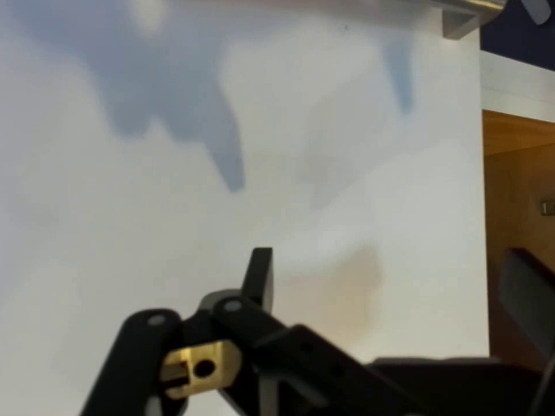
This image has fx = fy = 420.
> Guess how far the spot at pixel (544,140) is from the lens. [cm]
45.7
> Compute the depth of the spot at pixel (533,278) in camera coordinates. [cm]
13.0
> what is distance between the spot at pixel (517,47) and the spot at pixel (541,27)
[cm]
3.6
